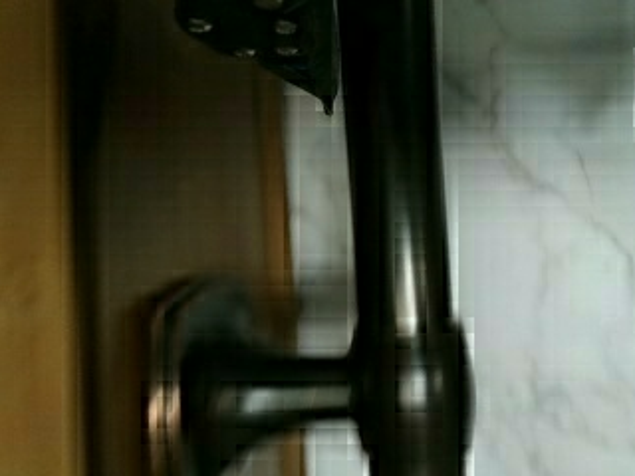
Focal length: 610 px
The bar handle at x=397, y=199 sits 12.7cm from the camera.
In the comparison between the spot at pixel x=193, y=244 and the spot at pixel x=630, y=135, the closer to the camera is the spot at pixel x=193, y=244.
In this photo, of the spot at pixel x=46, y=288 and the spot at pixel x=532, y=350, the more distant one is the spot at pixel x=532, y=350.
